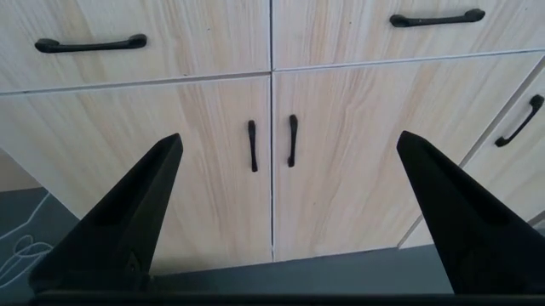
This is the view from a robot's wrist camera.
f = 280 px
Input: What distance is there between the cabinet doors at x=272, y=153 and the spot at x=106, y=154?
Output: It's about 30.4 centimeters.
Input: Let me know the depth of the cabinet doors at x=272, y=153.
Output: Estimated at 56.7 centimeters.
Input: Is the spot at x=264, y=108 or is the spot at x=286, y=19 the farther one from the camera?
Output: the spot at x=264, y=108
